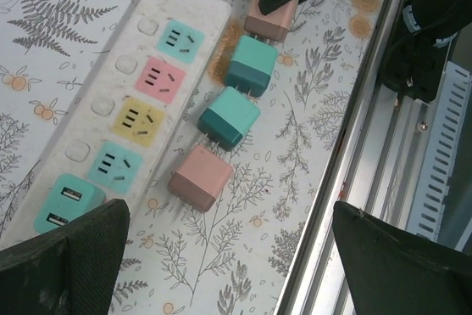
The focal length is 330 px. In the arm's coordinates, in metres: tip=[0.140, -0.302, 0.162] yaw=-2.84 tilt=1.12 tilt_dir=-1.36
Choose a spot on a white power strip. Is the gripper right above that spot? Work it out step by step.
White power strip: at (97, 100)
Going straight down, the gripper lands at: (196, 226)
Offset right in the picture ≈ -0.086 m
Offset up in the picture ≈ 0.097 m
Picture right, in the arm's axes = (cos(yaw), sin(yaw)) = (cos(-2.84), sin(-2.84)) = (-0.955, -0.297)
Picture up, in the arm's axes = (-sin(yaw), cos(yaw)) = (0.297, -0.955)
Move = offset right * picture right + offset up * picture up = -0.086 * (-0.955, -0.297) + 0.097 * (0.297, -0.955) = (0.111, -0.067) m
Target = tip + move = (0.140, -0.302) + (0.111, -0.067) = (0.251, -0.369) m
Length of the move = sqrt(0.111^2 + (-0.067)^2) = 0.130 m
Lined up (within 0.02 m)? 0.130 >= 0.02, so no
